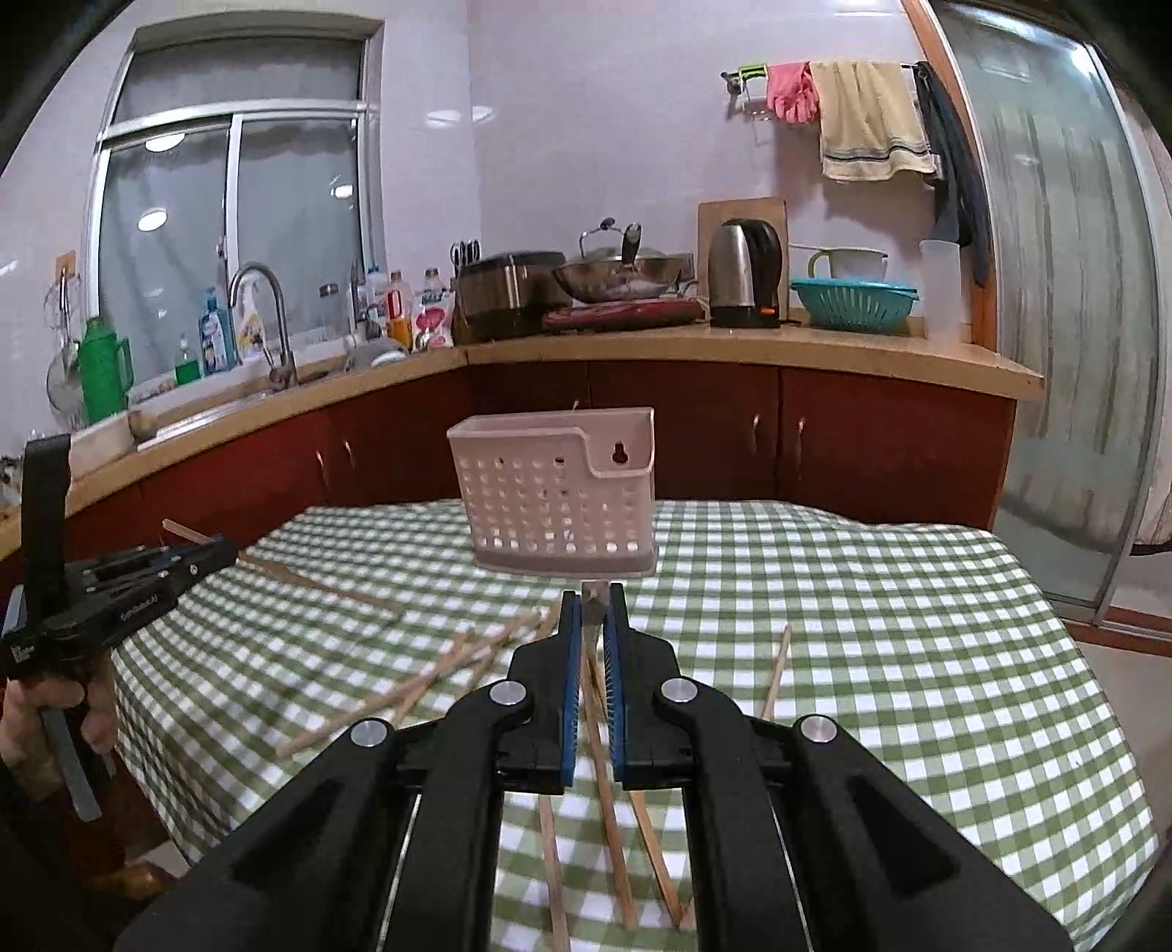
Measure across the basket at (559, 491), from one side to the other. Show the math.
True span ≈ 15.7 cm
Edge pixels: (550, 412), (556, 576)
Span in the image = √((556 - 550)² + (576 - 412)²) = 164 px
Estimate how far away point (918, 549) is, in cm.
38.3
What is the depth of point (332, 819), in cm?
4.5
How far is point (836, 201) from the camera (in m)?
0.83
